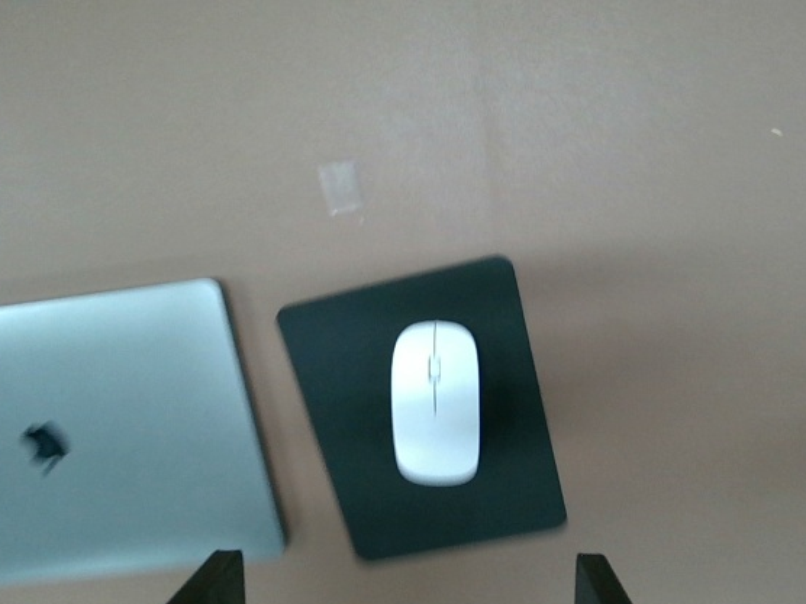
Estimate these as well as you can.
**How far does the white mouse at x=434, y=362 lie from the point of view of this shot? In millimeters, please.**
373

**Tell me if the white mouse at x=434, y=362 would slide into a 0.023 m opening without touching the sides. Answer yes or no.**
No.

